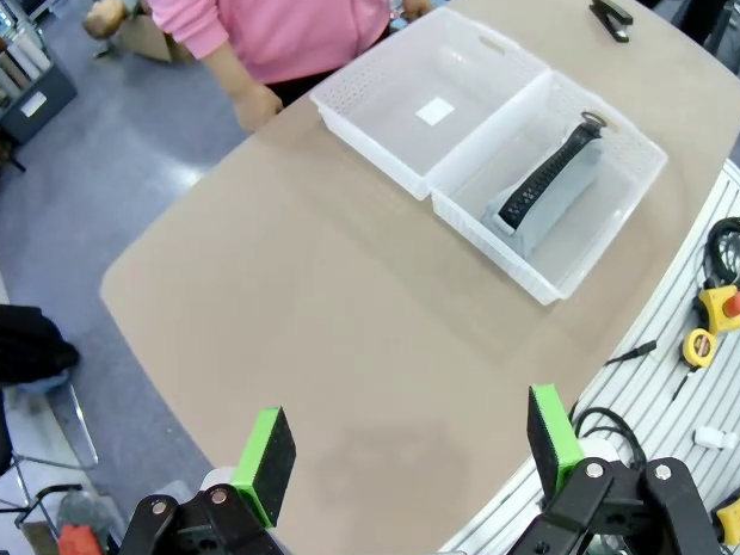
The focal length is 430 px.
Prompt: How far would I have to move to get from the point at (445, 202) to the counter at (327, 303) in a straight line (centimeters)?
Response: 19.2 centimetres

Prompt: How far would I have to move to get from the point at (20, 315) to the point at (142, 93) in a straight line (centimeters)?
Response: 136.2 centimetres

Prompt: Are the camera and the counter at (327, 303) less than 120 centimetres apart? Return a boolean.
Response: True

Prompt: Check: the point at (142, 93) nearer than 400 centimetres to camera? Return a boolean.
Response: True

Prompt: The point at (20, 315) — depth (centimeters)?
Response: 129.2 centimetres

Prompt: Camera-to-point at (509, 352) range (centimeters)?
Response: 50.2 centimetres

